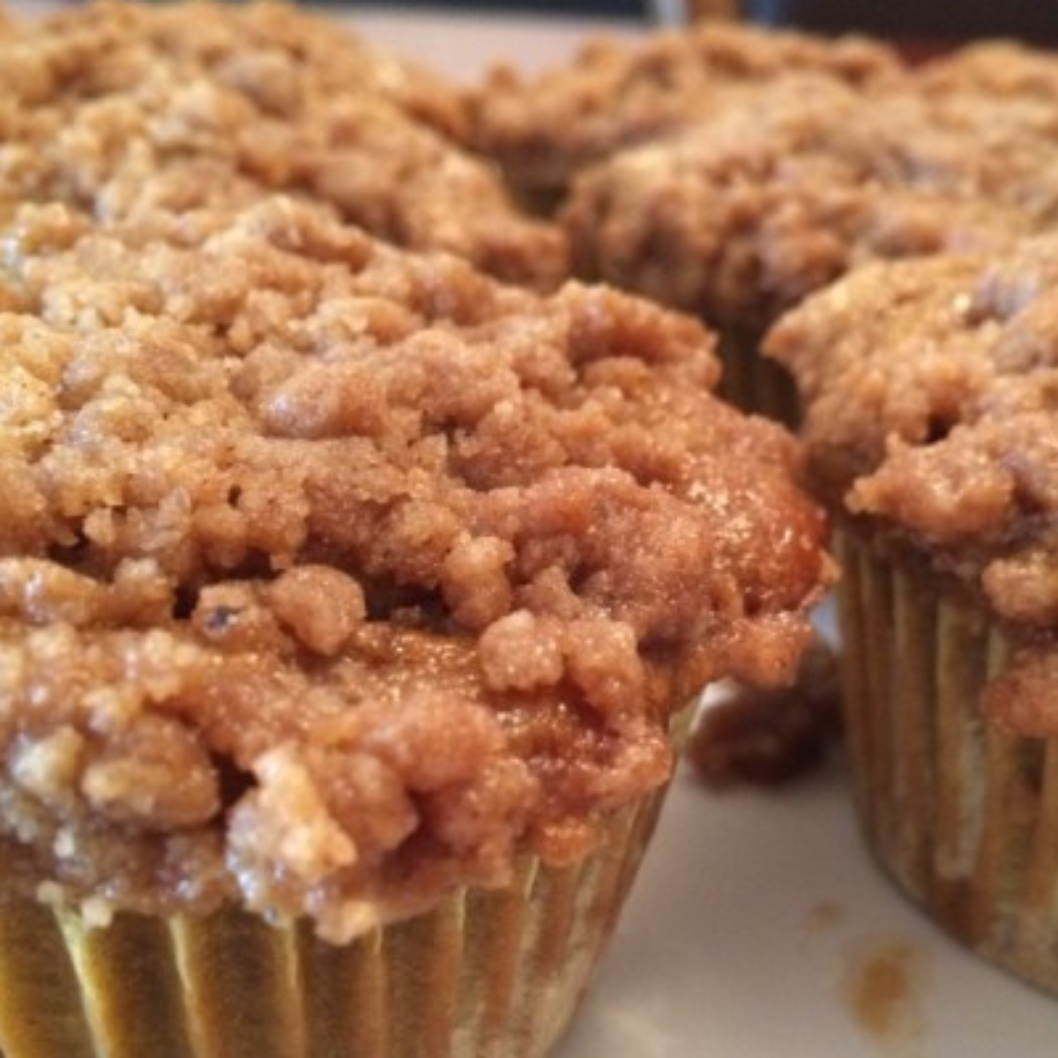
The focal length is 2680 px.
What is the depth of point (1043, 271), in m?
0.18
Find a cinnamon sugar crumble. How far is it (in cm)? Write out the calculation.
Location: (771, 726)
Edges: (694, 771), (837, 686)
Apparent size = √((837 - 694)² + (771 - 686)²) = 166 px
Actual size ≈ 1.2 cm
Distance = focal length × actual size / apparent size = 2680 × 1.2 / 166 = 19.4 cm
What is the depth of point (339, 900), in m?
0.14
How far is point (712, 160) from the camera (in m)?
0.21
